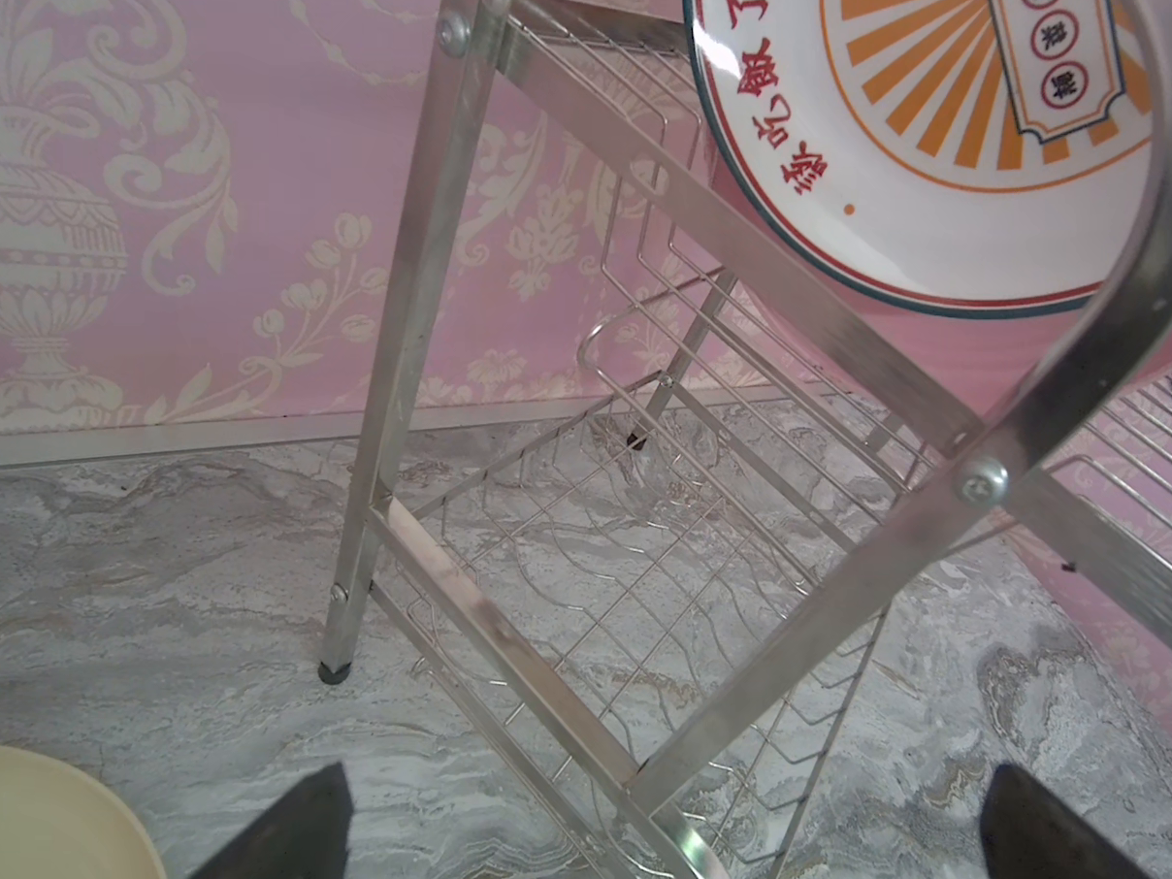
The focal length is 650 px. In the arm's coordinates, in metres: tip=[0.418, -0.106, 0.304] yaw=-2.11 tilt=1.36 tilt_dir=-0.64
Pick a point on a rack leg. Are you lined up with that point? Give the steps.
Rack leg: pixel (416, 291)
Where the gripper would land if lowered straight down: below the image
Error right in the image ≈ -0.068 m
Error up in the image ≈ 0.152 m
Image right, in the arm's axes = (cos(yaw), sin(yaw)) = (cos(-2.11), sin(-2.11)) = (-0.513, -0.858)
Image up, in the arm's axes = (-sin(yaw), cos(yaw)) = (0.858, -0.513)
Move = error right * image right + error up * image up = -0.068 * (-0.513, -0.858) + 0.152 * (0.858, -0.513) = (0.165, -0.020) m
New position = tip + move = (0.418, -0.106) + (0.165, -0.020) = (0.583, -0.126) m
Distance to move = sqrt(0.165^2 + (-0.020)^2) = 0.166 m
Lined up (within 0.02 m)? 0.166 >= 0.02, so no
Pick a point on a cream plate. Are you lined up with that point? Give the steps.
Cream plate: pixel (921, 57)
Where the gripper would land if lowered straight down: below the image
Error right in the image ≈ 0.063 m
Error up in the image ≈ 0.208 m
Image right, in the arm's axes = (cos(yaw), sin(yaw)) = (cos(-2.11), sin(-2.11)) = (-0.513, -0.858)
Image up, in the arm's axes = (-sin(yaw), cos(yaw)) = (0.858, -0.513)
Move = error right * image right + error up * image up = 0.063 * (-0.513, -0.858) + 0.208 * (0.858, -0.513) = (0.146, -0.161) m
New position = tip + move = (0.418, -0.106) + (0.146, -0.161) = (0.564, -0.267) m
Distance to move = sqrt(0.146^2 + (-0.161)^2) = 0.217 m
Lined up (within 0.02 m)? 0.217 >= 0.02, so no
